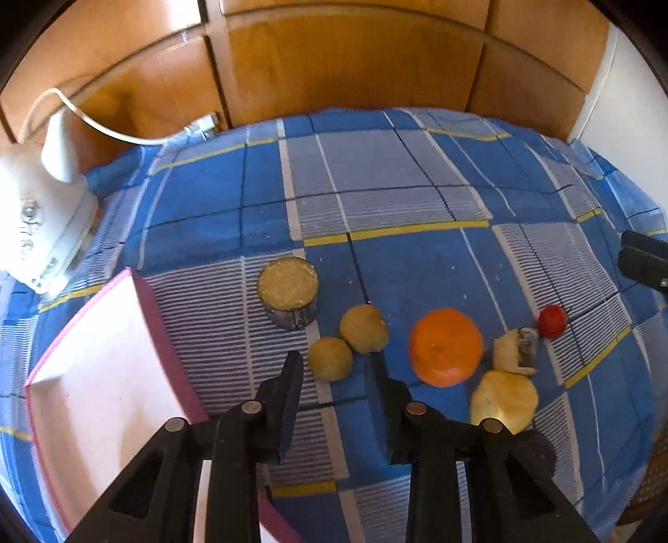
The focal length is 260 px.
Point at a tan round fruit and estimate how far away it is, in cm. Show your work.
Pixel: (330, 355)
Edge pixels: (330, 337), (330, 381)
Size in pixels = 381 - 337 = 44 px
Real size ≈ 2.3 cm
Distance from the camera = focal length · real size / size in pixels = 260 · 2.3 / 44 = 13.6 cm
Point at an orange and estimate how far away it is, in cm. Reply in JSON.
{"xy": [446, 342], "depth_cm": 11.5}
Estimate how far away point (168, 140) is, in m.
0.212
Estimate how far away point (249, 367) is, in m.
0.138
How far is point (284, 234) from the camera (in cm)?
18.2
